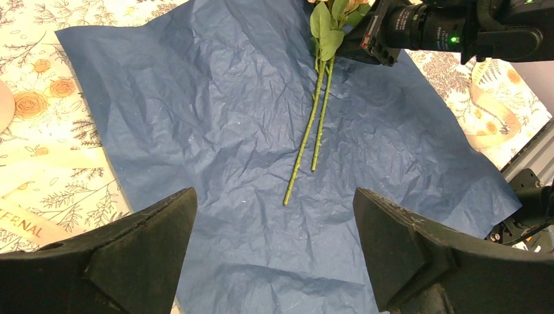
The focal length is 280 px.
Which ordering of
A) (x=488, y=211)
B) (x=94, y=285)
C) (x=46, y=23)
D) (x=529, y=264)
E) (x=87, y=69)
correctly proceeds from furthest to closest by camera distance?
(x=488, y=211) > (x=46, y=23) > (x=87, y=69) > (x=94, y=285) > (x=529, y=264)

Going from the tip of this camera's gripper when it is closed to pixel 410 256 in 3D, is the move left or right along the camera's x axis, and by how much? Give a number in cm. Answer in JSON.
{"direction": "right", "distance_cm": 4.3}

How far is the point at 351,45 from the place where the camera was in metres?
0.448

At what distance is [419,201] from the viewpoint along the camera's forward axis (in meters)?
0.443

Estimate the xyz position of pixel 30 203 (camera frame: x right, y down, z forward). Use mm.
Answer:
(-280, 49, 314)

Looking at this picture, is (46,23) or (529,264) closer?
(529,264)

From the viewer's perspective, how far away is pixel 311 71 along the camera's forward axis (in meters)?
0.463

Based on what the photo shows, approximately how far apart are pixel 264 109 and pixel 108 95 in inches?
7.94

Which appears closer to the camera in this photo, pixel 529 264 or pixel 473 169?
pixel 529 264

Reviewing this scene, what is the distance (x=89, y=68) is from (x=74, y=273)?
37.1cm

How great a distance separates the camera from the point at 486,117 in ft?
1.845

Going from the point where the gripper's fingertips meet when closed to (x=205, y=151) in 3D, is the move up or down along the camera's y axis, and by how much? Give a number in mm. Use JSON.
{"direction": "up", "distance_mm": 31}

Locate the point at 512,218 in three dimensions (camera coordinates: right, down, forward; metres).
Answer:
(0.405, 0.101, 0.480)

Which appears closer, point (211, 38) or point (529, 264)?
point (529, 264)

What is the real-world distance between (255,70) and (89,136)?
235 mm

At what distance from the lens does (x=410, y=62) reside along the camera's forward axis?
545mm

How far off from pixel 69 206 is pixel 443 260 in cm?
38.2

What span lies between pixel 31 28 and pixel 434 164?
0.633 m

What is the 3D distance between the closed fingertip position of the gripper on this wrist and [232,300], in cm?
24.7

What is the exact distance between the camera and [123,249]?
0.081 meters

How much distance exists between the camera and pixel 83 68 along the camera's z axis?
1.136 ft

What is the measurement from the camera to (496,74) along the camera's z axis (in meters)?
0.612

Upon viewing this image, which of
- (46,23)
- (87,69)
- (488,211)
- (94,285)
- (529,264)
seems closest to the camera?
(529,264)

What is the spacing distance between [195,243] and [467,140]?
0.509 m

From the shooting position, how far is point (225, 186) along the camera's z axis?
37.8 centimetres

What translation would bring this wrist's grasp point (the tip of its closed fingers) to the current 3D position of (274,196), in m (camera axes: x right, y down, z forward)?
(-0.003, 0.032, 0.243)

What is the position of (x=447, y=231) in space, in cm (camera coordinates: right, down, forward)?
(5.3, 2.2, 8.7)
